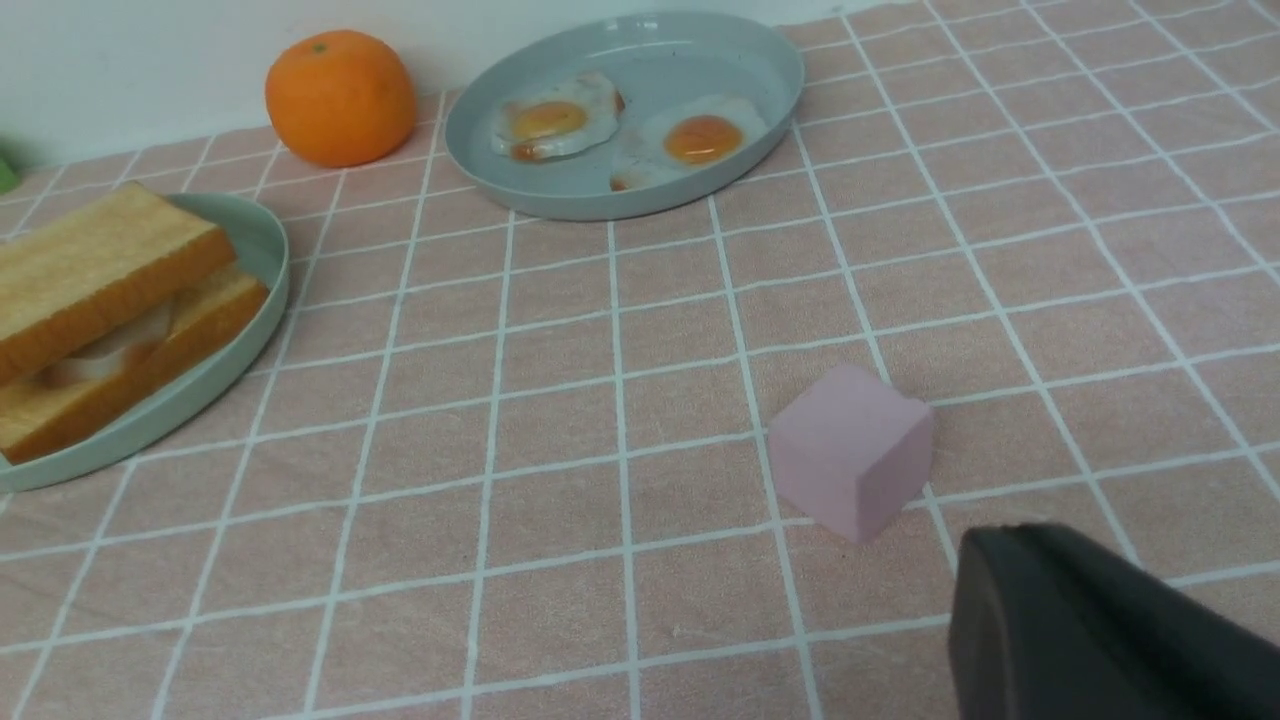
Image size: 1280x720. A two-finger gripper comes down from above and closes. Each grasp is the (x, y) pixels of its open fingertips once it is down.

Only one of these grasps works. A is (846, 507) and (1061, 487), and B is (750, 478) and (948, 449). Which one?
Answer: B

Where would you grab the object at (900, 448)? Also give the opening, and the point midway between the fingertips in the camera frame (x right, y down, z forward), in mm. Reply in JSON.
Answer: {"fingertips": [[757, 433], [944, 537]], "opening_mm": 69, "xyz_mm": [57, 32, 280]}

